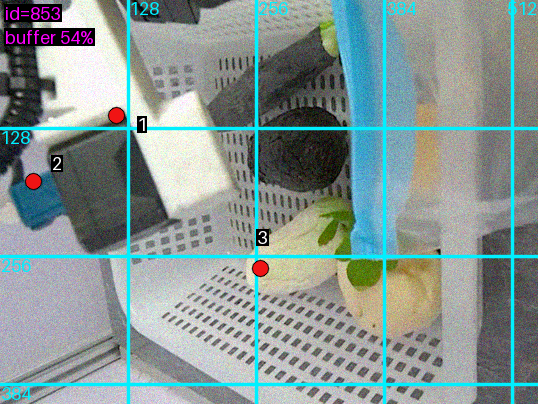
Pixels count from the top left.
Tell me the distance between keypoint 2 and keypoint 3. 279 mm
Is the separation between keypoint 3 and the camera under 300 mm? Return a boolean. false
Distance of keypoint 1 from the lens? 153 mm
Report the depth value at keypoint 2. 161 mm
